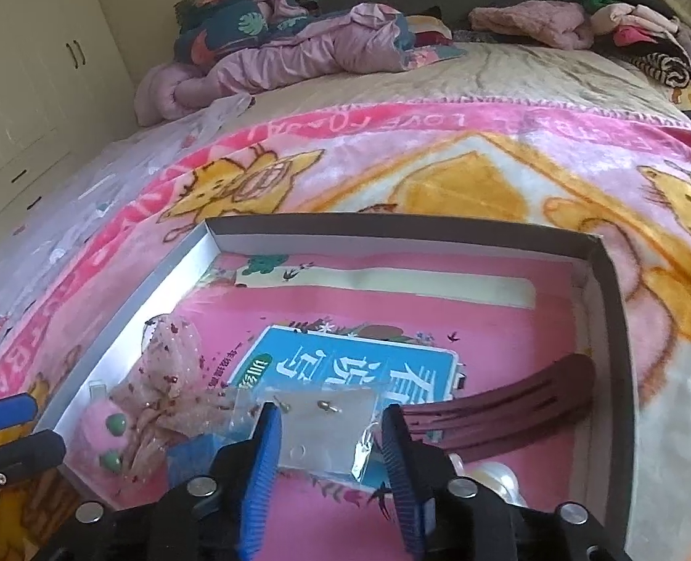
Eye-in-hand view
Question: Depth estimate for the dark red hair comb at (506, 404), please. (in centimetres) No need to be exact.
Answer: around 15 cm

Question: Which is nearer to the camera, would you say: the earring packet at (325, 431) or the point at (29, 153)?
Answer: the earring packet at (325, 431)

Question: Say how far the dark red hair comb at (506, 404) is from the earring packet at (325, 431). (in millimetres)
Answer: around 83 mm

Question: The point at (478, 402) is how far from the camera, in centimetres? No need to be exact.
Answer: around 16 cm

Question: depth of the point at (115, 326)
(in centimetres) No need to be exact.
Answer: around 23 cm

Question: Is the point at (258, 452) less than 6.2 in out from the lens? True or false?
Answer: true

